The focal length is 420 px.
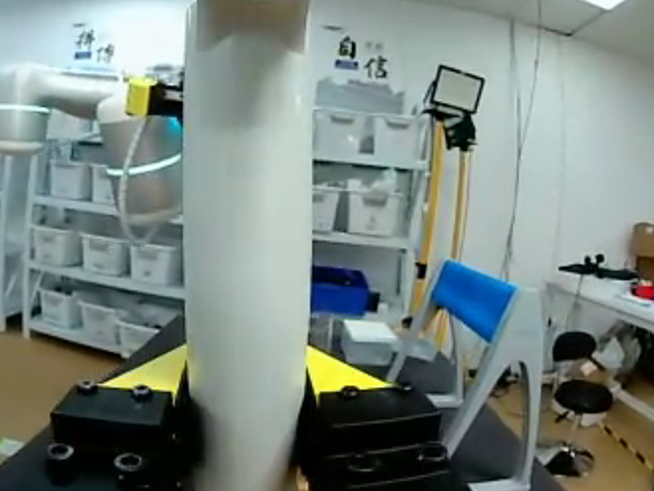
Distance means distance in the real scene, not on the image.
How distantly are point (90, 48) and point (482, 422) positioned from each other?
3.289m

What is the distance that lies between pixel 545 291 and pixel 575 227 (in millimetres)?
540

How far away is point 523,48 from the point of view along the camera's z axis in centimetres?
271.9

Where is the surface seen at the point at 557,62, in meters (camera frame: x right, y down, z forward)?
(1.904, -1.346, 2.745)

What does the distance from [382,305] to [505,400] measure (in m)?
1.123

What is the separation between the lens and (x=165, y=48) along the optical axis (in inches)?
101.66

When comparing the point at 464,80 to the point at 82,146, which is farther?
the point at 82,146

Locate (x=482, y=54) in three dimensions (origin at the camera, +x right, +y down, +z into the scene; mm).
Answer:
(1192, -1336, 2707)

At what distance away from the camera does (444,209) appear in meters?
2.733

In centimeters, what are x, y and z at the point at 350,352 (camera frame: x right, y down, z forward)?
(5.7, 23.5, 90.4)

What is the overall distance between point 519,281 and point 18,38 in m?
4.431

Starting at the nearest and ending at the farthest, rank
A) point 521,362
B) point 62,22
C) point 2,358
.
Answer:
1. point 521,362
2. point 2,358
3. point 62,22

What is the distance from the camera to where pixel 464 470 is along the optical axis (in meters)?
0.507

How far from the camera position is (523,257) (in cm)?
284.2

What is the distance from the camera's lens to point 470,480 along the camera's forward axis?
482mm

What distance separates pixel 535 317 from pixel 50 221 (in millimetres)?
3111

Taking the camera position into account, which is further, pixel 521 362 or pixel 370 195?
pixel 370 195

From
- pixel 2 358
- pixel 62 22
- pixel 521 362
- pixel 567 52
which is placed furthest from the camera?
pixel 567 52

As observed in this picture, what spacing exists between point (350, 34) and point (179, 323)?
2.377 m

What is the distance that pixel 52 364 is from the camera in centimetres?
197.7

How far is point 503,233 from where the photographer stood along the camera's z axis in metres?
2.816

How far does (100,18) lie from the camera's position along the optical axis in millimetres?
2520
